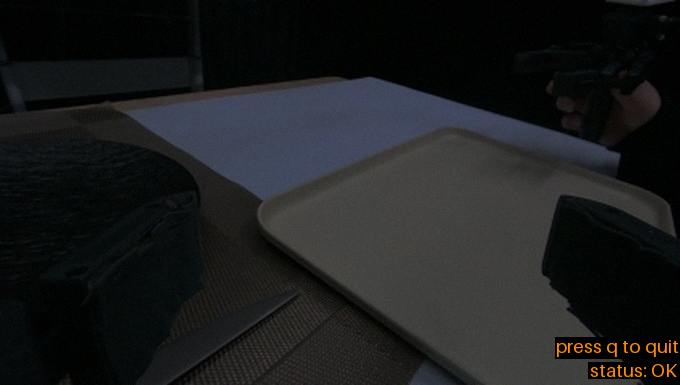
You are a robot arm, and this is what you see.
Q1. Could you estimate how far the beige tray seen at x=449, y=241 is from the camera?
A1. The photo places the beige tray seen at x=449, y=241 at a depth of 27.3 cm.

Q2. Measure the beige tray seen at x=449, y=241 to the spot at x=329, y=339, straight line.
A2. Straight-line distance, the beige tray seen at x=449, y=241 to the spot at x=329, y=339: 13.6 cm.

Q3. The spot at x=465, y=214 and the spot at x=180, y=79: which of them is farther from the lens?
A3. Between the spot at x=465, y=214 and the spot at x=180, y=79, the greater distance from the camera belongs to the spot at x=180, y=79.

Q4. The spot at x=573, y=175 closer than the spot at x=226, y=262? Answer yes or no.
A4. no

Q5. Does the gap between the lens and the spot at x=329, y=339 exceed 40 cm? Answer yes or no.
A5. no

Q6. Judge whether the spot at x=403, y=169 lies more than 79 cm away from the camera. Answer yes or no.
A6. no

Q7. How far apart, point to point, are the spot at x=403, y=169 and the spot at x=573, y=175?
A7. The actual distance between the spot at x=403, y=169 and the spot at x=573, y=175 is close to 23.2 cm.

